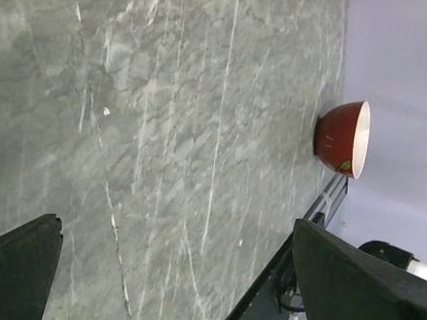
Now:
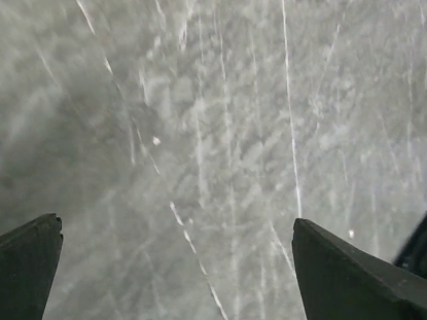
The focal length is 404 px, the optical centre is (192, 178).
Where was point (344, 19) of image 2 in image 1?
[273, 44]
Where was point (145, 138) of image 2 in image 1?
[97, 105]
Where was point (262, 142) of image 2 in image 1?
[194, 139]
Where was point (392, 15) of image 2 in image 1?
[303, 55]
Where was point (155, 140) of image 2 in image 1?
[106, 111]
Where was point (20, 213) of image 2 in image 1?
out of view
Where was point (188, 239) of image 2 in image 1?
[114, 224]
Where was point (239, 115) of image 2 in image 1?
[181, 107]
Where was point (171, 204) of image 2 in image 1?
[106, 183]
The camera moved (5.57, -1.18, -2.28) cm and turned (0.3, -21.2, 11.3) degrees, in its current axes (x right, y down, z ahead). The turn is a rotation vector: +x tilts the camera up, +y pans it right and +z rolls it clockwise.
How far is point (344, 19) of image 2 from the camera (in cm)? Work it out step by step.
Same point in image 1: (273, 44)
Lens distortion: small
Corrected for the turn = (273, 44) rotated by (-0.3, 21.2, -11.3) degrees = (414, -4)
Parallax in x = 414 - 344 = 70 px
Pixels from centre = 414 - 192 = 222 px
Depth = (focal length * move right - pixels from centre * move ahead) / parallax = (404 * 5.57 - 222 * (-2.28)) / 70 = (2250.28 - (-506.16)) / 70 = 2756.44 / 70 = 39.4 cm
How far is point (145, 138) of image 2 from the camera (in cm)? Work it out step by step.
Same point in image 1: (97, 105)
Lens distortion: small
Corrected for the turn = (97, 105) rotated by (-0.3, 21.2, -11.3) degrees = (236, 114)
Parallax in x = 236 - 145 = 91 px
Pixels from centre = 236 - 192 = 44 px
Depth = (focal length * move right - pixels from centre * move ahead) / parallax = (404 * 5.57 - 44 * (-2.28)) / 91 = (2250.28 - (-100.32)) / 91 = 2350.6 / 91 = 25.8 cm
